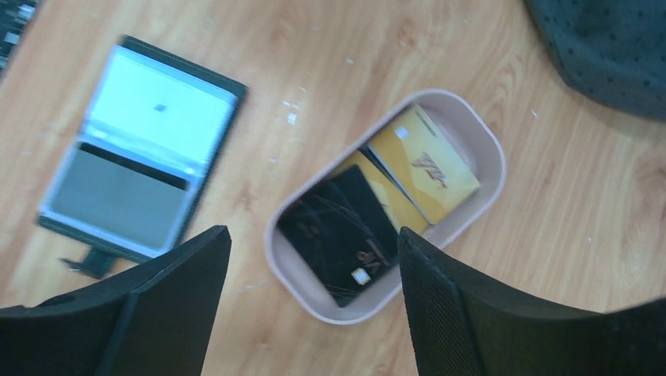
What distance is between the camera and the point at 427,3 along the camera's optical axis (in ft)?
1.069

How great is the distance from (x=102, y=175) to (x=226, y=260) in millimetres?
174

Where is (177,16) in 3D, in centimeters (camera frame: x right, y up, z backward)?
(-12.5, 13.8, -29.1)

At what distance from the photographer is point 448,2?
32.9 cm

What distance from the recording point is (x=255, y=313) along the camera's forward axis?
287mm

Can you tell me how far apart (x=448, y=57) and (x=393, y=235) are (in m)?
0.166

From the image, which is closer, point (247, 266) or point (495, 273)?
point (247, 266)

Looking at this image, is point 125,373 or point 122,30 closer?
point 125,373

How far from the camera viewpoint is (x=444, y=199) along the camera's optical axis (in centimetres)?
29.9

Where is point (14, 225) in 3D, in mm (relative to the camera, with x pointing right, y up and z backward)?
(-236, -28, -263)

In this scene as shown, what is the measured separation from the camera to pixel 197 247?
117mm

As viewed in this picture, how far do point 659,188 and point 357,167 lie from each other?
0.976ft

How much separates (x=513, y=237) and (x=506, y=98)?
4.93 inches

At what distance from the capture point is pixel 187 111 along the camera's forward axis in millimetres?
277

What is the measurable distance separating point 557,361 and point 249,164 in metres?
0.264

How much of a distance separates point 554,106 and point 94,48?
15.56 inches

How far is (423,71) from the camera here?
1.055 feet

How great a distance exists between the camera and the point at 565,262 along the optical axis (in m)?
0.332

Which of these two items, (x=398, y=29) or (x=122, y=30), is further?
(x=398, y=29)

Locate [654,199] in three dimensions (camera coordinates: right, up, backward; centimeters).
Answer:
(30.3, -1.1, -35.0)

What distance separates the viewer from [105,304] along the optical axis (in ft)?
0.231

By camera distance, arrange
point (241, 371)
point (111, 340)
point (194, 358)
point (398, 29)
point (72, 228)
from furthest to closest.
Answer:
point (398, 29), point (241, 371), point (72, 228), point (194, 358), point (111, 340)

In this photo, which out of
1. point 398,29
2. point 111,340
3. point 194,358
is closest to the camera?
point 111,340
